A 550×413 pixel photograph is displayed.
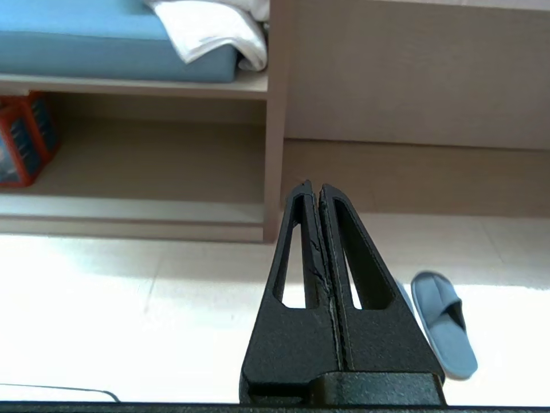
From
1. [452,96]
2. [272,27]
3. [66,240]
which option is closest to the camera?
[272,27]

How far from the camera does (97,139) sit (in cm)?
121.3

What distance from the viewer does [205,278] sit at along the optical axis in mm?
915

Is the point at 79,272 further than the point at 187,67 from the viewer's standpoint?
Yes

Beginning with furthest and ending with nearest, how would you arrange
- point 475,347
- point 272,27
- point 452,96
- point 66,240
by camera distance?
point 452,96
point 66,240
point 475,347
point 272,27

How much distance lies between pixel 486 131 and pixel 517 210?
0.363m

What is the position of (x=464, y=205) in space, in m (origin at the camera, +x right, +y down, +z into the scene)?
(0.594, -0.003, 1.138)

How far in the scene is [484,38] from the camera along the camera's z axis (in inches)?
44.33

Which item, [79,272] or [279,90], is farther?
[79,272]

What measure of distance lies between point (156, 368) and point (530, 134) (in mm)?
1460

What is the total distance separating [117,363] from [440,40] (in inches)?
48.93

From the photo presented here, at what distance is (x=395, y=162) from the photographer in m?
1.299

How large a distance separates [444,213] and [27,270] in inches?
45.09

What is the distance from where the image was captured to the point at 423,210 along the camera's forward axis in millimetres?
1116

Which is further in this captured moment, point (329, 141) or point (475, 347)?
point (329, 141)

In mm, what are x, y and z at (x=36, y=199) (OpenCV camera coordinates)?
(-630, -19, 999)

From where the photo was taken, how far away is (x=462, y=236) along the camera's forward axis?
104.0 cm

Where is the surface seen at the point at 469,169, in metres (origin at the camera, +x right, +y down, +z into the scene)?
(0.687, -0.131, 1.279)

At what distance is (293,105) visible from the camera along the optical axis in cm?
129.6

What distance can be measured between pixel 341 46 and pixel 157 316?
0.945 metres

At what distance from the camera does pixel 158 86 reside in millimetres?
731

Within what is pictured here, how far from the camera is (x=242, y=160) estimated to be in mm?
1152

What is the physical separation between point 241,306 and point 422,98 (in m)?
0.939
